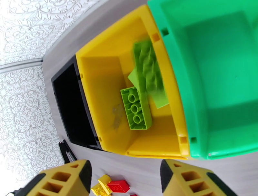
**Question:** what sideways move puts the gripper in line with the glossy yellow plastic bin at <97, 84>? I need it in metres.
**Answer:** 0.045 metres left

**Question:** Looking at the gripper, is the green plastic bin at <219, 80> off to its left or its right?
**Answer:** Right

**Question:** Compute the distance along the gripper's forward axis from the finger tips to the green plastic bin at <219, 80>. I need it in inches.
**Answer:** 2.9 inches

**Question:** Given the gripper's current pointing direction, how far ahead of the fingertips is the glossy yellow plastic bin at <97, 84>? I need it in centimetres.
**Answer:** 11.4 centimetres

